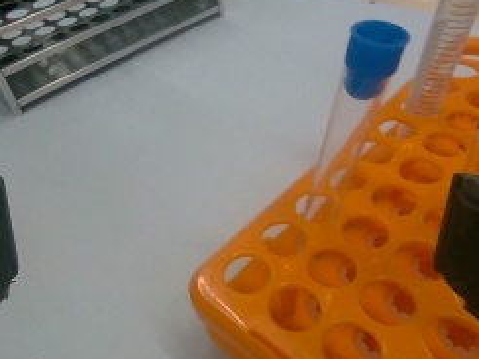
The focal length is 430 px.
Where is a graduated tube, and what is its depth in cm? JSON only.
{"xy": [419, 104], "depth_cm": 21.2}
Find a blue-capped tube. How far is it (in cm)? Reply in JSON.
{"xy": [379, 40], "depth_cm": 12.5}
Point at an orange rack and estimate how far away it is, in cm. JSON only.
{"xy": [330, 310], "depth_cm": 14.7}
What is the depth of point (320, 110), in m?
0.311
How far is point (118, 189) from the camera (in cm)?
28.3
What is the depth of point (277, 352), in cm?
14.0
